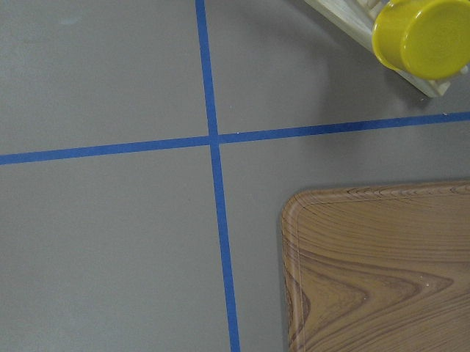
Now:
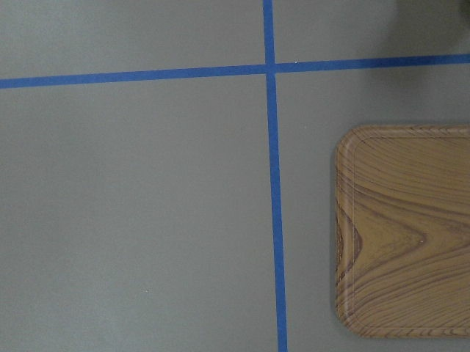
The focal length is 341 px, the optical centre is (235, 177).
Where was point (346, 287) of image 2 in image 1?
[299, 348]
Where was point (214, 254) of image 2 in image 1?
[168, 325]
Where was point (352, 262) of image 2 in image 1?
[302, 324]
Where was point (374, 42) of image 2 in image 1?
[309, 111]
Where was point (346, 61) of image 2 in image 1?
[285, 130]
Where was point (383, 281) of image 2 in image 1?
[332, 339]
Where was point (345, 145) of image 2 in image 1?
[288, 212]
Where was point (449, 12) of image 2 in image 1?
[376, 81]
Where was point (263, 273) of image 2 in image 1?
[218, 340]
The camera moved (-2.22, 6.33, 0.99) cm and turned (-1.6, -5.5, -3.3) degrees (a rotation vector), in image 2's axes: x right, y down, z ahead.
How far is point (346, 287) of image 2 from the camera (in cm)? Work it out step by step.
Match in image 1: (299, 348)
Lens distortion: small
Corrected for the turn = (299, 348) rotated by (1.6, 5.5, 3.3) degrees = (323, 344)
Disparity in y = 344 - 287 = 57 px
Pixels from centre = 344 - 177 = 167 px
Depth = (focal length × move down - pixels from centre × move ahead) / disparity = (341 × 6.33 - 167 × 0.99) / 57 = (2158.53 - 165.33) / 57 = 1993.2 / 57 = 35.0 cm
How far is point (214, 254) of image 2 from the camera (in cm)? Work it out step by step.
Match in image 1: (168, 325)
Lens distortion: small
Corrected for the turn = (168, 325) rotated by (1.6, 5.5, 3.3) degrees = (194, 309)
Disparity in y = 309 - 254 = 55 px
Pixels from centre = 309 - 177 = 132 px
Depth = (focal length × move down - pixels from centre × move ahead) / disparity = (341 × 6.33 - 132 × 0.99) / 55 = (2158.53 - 130.68) / 55 = 2027.85 / 55 = 36.9 cm
